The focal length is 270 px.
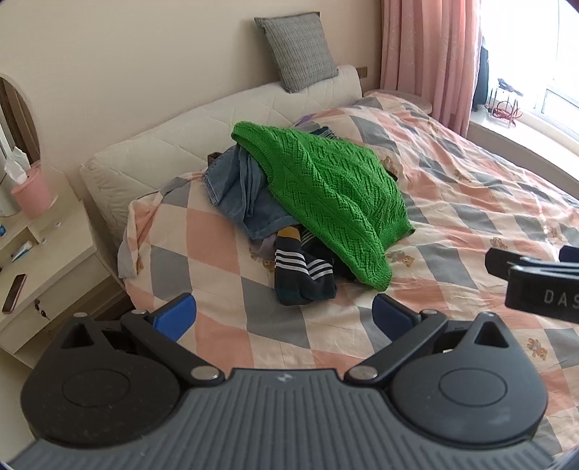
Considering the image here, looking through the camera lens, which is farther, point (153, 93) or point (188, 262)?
point (153, 93)

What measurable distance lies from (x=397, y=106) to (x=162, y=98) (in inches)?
42.88

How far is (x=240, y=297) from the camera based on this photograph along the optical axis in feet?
1.868

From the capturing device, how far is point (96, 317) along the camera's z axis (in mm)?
900

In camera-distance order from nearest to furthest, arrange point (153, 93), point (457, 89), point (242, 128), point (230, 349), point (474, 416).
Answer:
1. point (474, 416)
2. point (230, 349)
3. point (242, 128)
4. point (153, 93)
5. point (457, 89)

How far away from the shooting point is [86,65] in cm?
60.2

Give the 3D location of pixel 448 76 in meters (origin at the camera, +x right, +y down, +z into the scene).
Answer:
(1.085, -1.032, 1.342)

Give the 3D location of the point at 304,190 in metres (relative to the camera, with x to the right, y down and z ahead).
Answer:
(0.042, -0.090, 0.593)

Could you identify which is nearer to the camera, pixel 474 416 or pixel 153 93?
pixel 474 416

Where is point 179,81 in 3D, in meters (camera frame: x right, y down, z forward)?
(-0.422, -0.594, 0.897)

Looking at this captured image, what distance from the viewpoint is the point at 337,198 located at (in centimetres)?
56.2

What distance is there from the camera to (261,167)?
615 mm

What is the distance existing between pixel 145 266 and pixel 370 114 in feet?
3.082

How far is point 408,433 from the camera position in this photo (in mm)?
38

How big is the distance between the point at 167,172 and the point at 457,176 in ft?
3.480

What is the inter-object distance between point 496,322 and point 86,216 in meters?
1.021

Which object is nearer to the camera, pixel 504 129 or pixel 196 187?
pixel 196 187

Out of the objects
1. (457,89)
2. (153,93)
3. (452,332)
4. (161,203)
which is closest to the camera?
(452,332)

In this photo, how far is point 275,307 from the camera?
21.90 inches

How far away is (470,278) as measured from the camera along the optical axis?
22.73 inches

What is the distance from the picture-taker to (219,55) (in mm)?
951

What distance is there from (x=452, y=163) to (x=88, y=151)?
1.394m

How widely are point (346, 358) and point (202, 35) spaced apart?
1198 millimetres
